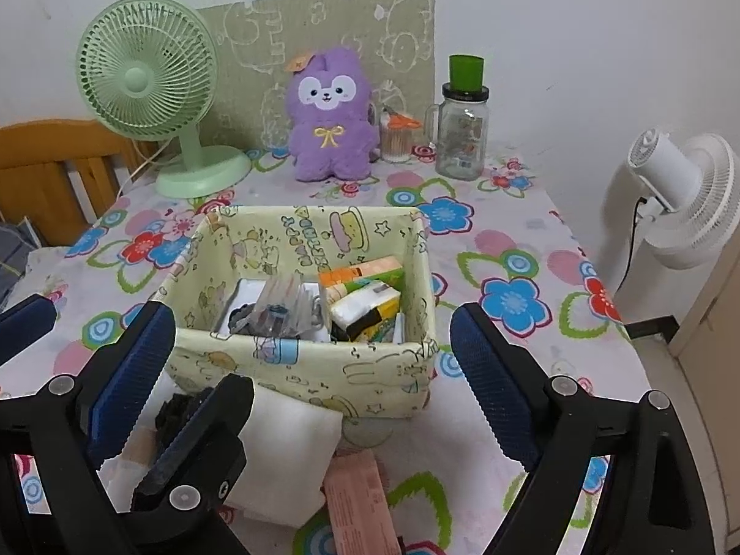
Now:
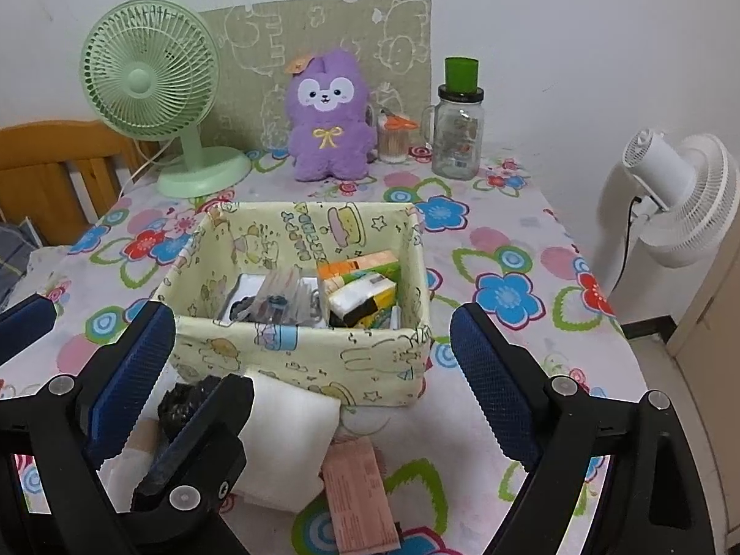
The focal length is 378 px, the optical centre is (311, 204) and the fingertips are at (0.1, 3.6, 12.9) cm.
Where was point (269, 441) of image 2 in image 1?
[269, 454]
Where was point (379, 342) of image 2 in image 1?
[383, 357]
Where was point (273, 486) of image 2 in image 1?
[273, 501]
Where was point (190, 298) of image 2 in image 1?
[187, 306]
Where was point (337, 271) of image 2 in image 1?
[339, 279]
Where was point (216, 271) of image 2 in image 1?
[214, 277]
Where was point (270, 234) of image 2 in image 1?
[270, 239]
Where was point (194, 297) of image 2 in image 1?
[192, 305]
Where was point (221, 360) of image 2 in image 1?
[219, 372]
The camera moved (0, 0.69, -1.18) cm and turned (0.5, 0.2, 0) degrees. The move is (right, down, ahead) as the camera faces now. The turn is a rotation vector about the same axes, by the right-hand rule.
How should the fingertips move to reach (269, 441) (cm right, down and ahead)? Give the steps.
Match in image 1: (269, 454)
Lens distortion: too large to triangulate
Depth by eye ≈ 21.0 cm
Right of the camera ≈ -2.7 cm
Down from the camera ≈ 15.4 cm
From the fingertips = (right, down, depth) − fingertips = (-2.7, 15.4, 21.0) − (0.1, 3.6, 12.9) = (-2.8, 11.8, 8.1) cm
Would the fingertips close on that exact spot? no
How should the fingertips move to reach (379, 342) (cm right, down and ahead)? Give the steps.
Match in image 1: (383, 357)
Lens distortion: too large to triangulate
Depth by eye ≈ 21.5 cm
Right of the camera ≈ 4.1 cm
Down from the camera ≈ 8.3 cm
From the fingertips = (right, down, depth) − fingertips = (4.1, 8.3, 21.5) − (0.1, 3.6, 12.9) = (4.0, 4.7, 8.6) cm
Would the fingertips close on that exact spot? no
